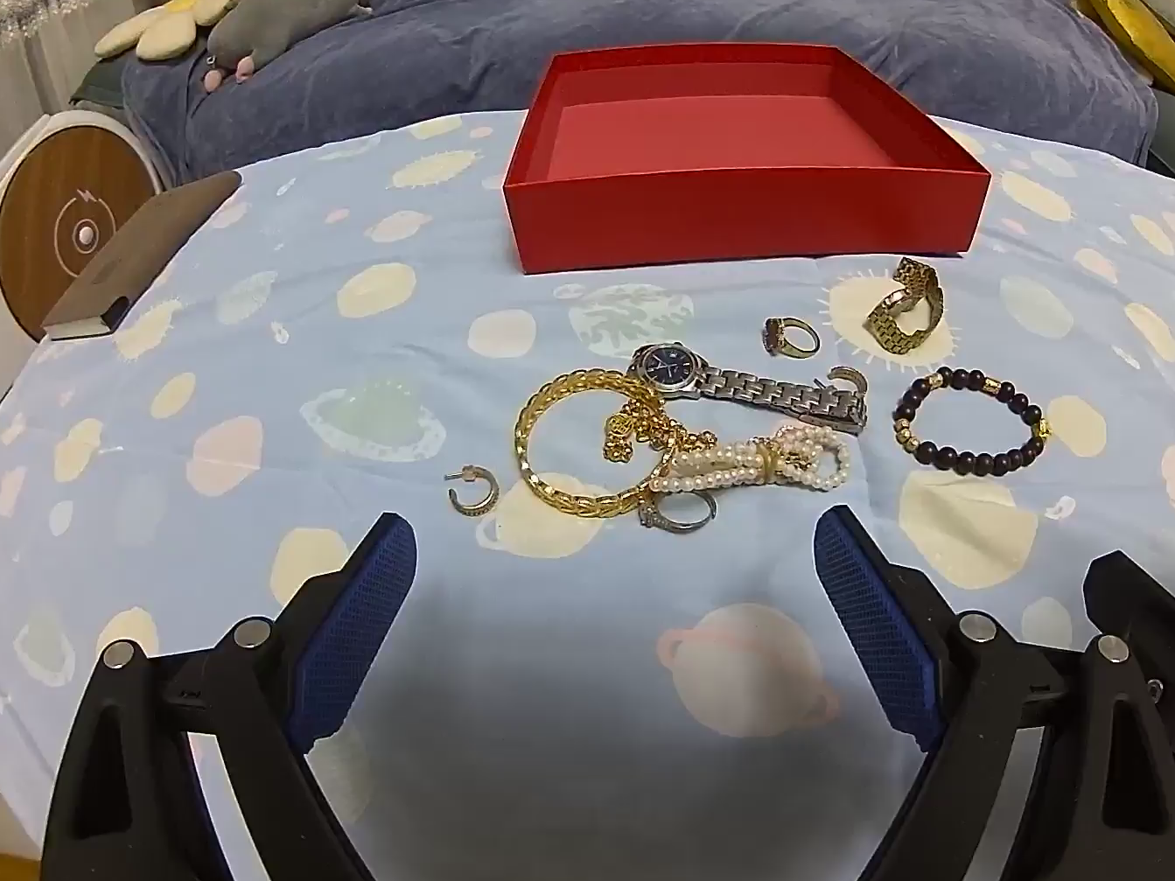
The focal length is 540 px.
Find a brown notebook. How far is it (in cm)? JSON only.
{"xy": [176, 205], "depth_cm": 36.9}
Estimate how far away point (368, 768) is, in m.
0.114
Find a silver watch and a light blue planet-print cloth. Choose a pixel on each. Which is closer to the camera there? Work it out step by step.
Silver watch: at (667, 367), depth: about 20.8 cm
Light blue planet-print cloth: at (613, 718), depth: about 12.7 cm
Compare the depths: 12.7 < 20.8
Answer: light blue planet-print cloth
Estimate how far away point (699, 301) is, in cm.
23.6
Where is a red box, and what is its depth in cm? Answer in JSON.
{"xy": [720, 150], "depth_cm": 33.9}
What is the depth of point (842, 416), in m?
0.183
